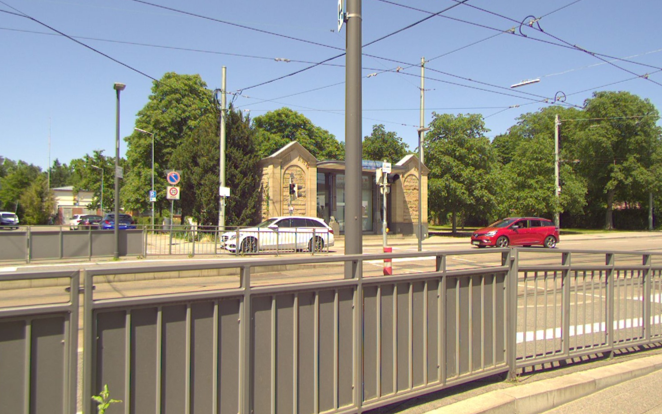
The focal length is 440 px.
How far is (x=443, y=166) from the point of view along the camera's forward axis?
33520mm

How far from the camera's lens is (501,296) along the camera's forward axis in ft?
26.8

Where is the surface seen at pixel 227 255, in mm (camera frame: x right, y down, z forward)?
(-3056, 1372, 12727)

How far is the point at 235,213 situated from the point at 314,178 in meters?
7.98

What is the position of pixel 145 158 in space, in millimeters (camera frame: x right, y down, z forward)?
(-15757, -3906, 36354)

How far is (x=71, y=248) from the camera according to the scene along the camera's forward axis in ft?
36.9

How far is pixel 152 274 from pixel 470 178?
89.9 ft

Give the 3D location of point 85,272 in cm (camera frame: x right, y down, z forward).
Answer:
(-527, 135, 907)

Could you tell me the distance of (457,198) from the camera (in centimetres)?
3453

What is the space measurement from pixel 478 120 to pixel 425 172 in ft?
17.8

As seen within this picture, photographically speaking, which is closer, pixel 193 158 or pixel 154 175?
pixel 193 158

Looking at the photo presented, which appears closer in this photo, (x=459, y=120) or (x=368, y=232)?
(x=368, y=232)

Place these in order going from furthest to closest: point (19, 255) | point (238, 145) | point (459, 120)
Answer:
point (459, 120), point (238, 145), point (19, 255)

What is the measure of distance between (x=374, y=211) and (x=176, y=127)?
22.3 metres

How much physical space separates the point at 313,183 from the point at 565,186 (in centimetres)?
2706

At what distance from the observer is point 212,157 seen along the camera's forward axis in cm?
2393

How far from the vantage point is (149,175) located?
35500 millimetres

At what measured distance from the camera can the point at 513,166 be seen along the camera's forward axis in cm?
4250

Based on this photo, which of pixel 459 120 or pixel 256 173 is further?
pixel 459 120

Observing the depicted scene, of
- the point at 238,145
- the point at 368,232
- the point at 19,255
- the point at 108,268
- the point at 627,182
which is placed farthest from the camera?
the point at 627,182

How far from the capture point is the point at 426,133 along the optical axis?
36.5 m

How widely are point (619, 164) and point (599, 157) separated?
9.96 ft

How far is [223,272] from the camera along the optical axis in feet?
35.8
